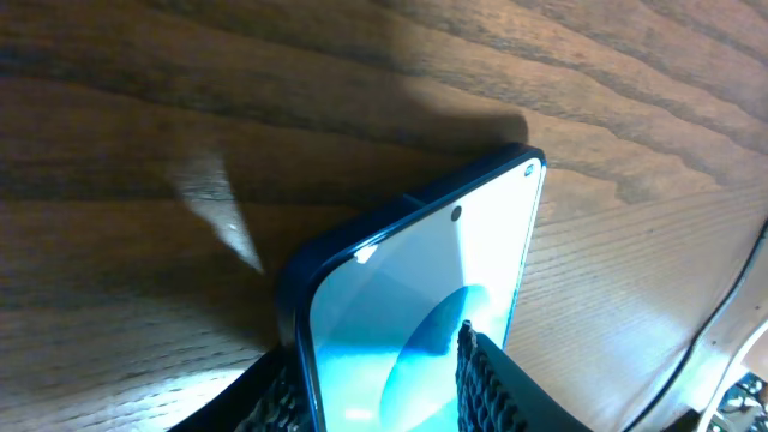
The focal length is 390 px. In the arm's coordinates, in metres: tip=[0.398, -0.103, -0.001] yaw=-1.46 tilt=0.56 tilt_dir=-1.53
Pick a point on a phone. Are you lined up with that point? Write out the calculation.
Phone: at (409, 271)
Spot straight below the gripper: (383, 354)
Offset right in the picture: about 0.004 m
Offset up in the picture: about 0.027 m
Picture right, in the arm's axes = (cos(yaw), sin(yaw)) = (cos(-1.46), sin(-1.46)) = (0.111, -0.994)
Picture up, in the arm's axes = (-sin(yaw), cos(yaw)) = (0.994, 0.111)
Move = offset right * picture right + offset up * picture up = 0.004 * (0.111, -0.994) + 0.027 * (0.994, 0.111) = (0.027, -0.001) m
Goal = tip + move = (0.398, -0.103) + (0.027, -0.001) = (0.425, -0.104) m
Length of the move = sqrt(0.027^2 + (-0.001)^2) = 0.027 m
Lined up (within 0.02 m)? 0.027 >= 0.02, so no
